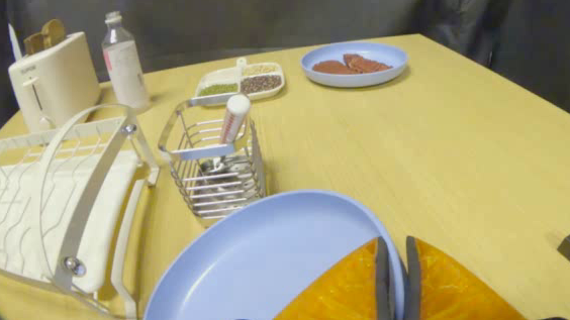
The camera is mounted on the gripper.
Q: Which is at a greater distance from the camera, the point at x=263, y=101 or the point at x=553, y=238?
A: I'd go with the point at x=263, y=101.
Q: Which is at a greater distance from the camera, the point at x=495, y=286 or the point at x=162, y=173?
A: I'd go with the point at x=162, y=173.
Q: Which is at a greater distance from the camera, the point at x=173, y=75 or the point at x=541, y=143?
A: I'd go with the point at x=173, y=75.
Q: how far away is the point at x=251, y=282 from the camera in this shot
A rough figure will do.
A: The depth is 0.20 m.
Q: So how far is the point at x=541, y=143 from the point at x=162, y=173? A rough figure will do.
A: 0.48 m
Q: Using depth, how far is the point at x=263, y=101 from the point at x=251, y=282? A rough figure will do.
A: 0.37 m
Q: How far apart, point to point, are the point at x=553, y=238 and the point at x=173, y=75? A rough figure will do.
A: 0.73 m or so.
